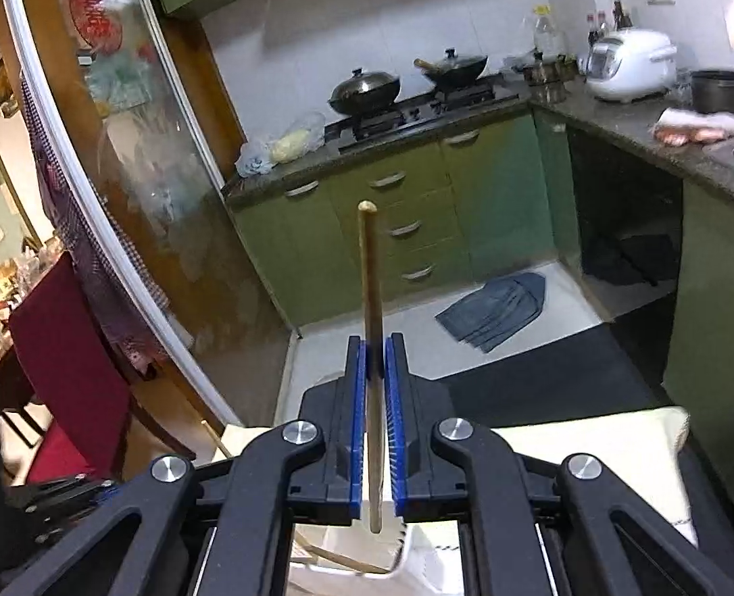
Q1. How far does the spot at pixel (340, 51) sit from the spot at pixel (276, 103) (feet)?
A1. 1.4 feet

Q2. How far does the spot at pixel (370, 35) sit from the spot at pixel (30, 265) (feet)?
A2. 6.4 feet

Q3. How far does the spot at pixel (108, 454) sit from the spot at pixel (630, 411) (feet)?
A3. 5.3 feet

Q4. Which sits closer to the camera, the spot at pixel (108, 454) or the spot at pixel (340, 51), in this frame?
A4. the spot at pixel (108, 454)

